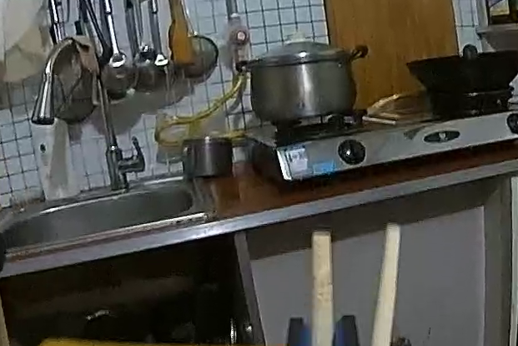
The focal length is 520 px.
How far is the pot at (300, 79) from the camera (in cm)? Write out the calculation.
True size ≈ 23.0 cm
Edges: (251, 89), (351, 71)
Size in the image = √((351 − 251)² + (89 − 71)²) = 102 px
Depth = focal length × true size / size in the image = 520 × 23.0 / 102 = 117.3 cm
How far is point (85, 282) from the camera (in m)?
0.91
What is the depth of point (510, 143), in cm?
115.7
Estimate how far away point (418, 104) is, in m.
1.40
